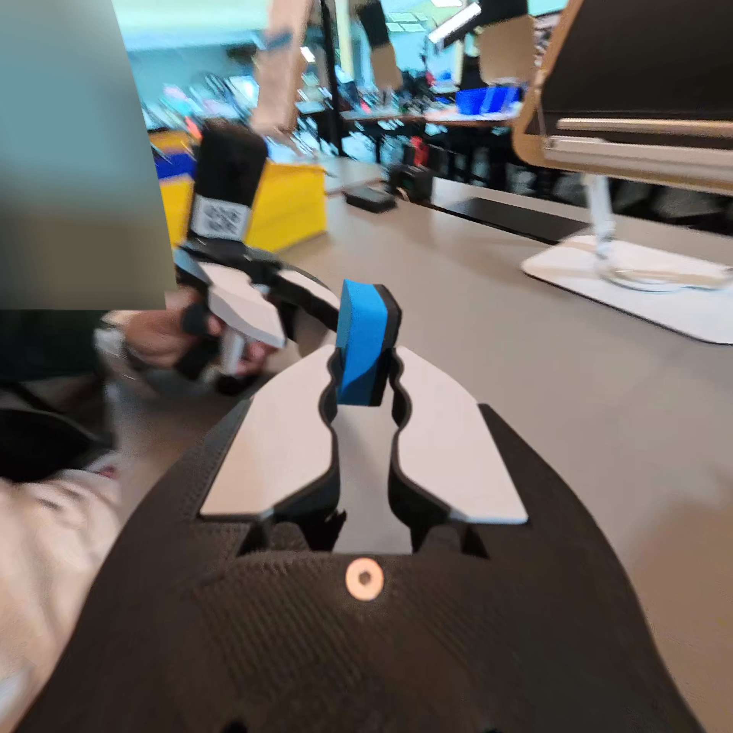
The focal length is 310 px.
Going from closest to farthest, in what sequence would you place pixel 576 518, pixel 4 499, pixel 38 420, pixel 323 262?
pixel 576 518, pixel 4 499, pixel 38 420, pixel 323 262

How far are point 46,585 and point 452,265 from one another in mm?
500

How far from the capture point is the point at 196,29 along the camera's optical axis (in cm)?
458.9

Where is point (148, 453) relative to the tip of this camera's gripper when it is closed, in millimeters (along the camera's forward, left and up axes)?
(100, 174, -77)

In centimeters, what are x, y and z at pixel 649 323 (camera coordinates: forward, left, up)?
(31.0, -28.6, 4.3)

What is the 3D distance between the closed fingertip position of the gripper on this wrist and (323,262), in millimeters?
379

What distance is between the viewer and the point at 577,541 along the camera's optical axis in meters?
0.060

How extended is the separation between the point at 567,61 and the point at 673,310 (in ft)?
0.876

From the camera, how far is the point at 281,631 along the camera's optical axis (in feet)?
0.146

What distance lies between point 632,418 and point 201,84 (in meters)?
6.798

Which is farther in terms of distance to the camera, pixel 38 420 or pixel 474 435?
pixel 38 420

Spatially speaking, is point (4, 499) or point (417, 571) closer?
point (417, 571)

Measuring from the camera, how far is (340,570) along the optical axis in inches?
2.03

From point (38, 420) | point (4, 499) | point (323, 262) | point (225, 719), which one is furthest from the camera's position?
point (323, 262)

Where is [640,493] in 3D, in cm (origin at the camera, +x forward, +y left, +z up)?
(19.3, -17.2, -8.0)

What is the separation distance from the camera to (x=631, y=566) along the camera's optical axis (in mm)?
167

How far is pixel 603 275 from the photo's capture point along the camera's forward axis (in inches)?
14.84

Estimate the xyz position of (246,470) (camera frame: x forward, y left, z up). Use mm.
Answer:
(73, 28, -25)

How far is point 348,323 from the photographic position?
0.418 ft

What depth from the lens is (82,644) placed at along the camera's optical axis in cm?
4.6

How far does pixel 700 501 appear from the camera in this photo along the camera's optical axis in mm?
187

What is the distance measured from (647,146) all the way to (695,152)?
0.033 meters

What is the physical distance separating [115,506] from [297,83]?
1.230 m

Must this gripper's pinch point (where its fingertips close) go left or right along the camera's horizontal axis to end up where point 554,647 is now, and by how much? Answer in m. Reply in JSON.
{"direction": "right", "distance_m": 0.027}

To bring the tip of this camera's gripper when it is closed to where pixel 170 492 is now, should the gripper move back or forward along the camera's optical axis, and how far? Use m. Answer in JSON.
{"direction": "back", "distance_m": 0.078}

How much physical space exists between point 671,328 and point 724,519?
0.195m
